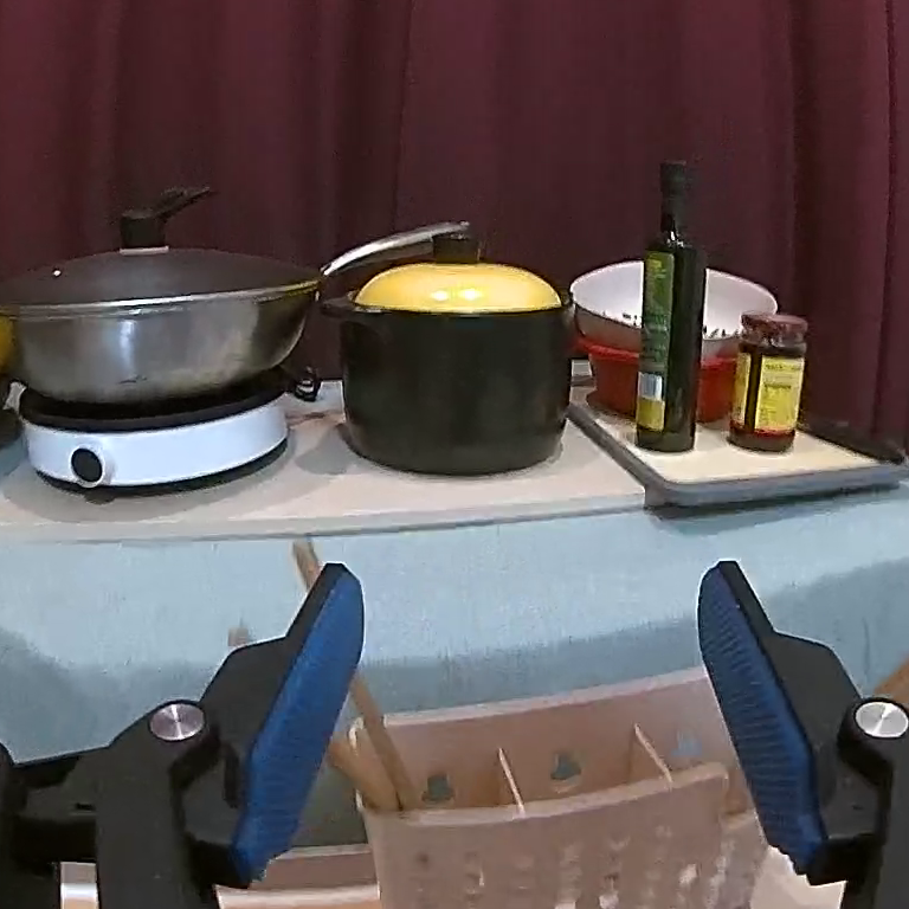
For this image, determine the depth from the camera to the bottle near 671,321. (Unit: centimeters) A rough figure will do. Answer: 64 cm
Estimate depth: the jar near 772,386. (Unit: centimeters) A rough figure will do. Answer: 66 cm
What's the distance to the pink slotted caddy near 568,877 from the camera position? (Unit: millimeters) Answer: 242 mm
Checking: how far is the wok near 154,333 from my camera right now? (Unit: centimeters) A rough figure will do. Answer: 48 cm
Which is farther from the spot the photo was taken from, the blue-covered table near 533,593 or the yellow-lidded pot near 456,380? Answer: the yellow-lidded pot
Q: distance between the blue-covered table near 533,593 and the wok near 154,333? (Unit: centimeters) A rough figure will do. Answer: 33 cm
